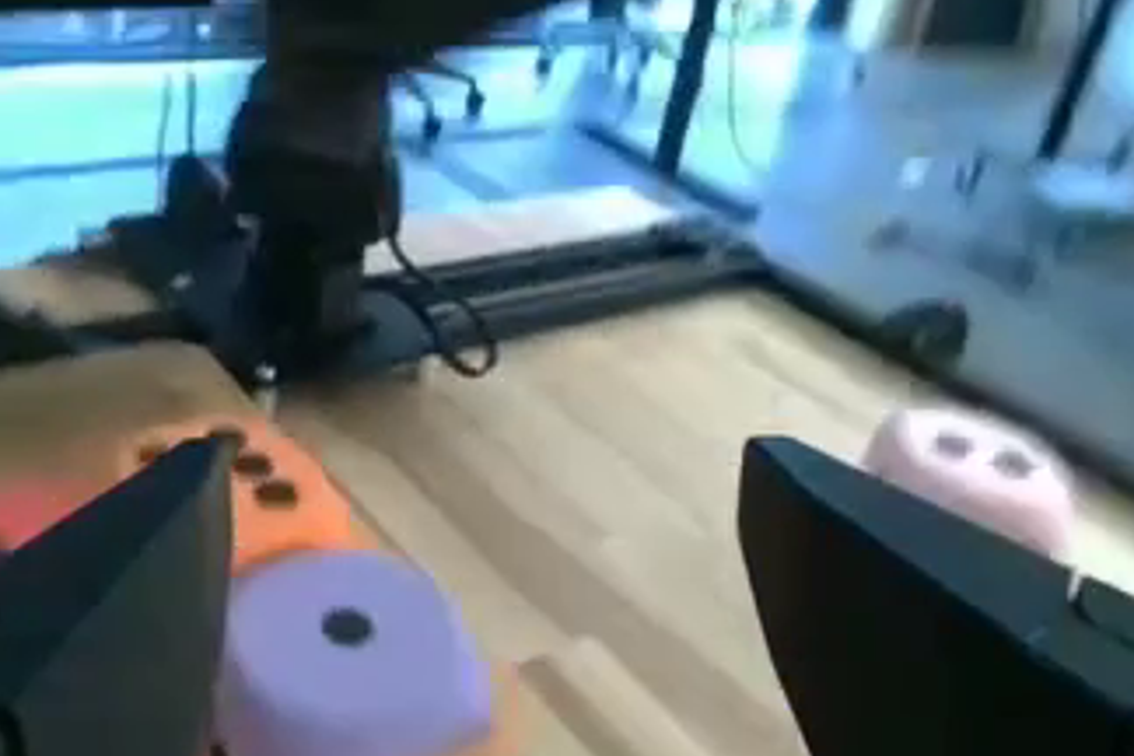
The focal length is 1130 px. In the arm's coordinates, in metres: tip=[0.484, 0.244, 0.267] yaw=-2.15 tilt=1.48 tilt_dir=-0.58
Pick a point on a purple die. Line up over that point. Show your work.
Purple die: at (348, 663)
Going straight down, the gripper lands: below the image
Gap right in the image ≈ -0.017 m
Gap up in the image ≈ 0.167 m
Image right, in the arm's axes = (cos(yaw), sin(yaw)) = (cos(-2.15), sin(-2.15)) = (-0.547, -0.837)
Image up, in the arm's axes = (-sin(yaw), cos(yaw)) = (0.837, -0.547)
Move = gap right · image right + gap up · image up = -0.017 · (-0.547, -0.837) + 0.167 · (0.837, -0.547) = (0.149, -0.077) m
Goal = tip + move = (0.484, 0.244) + (0.149, -0.077) = (0.633, 0.167) m
Distance to move = √(0.149² + (-0.077)²) = 0.168 m
Already lined up (within 0.02 m)? 0.168 ≥ 0.02, so no
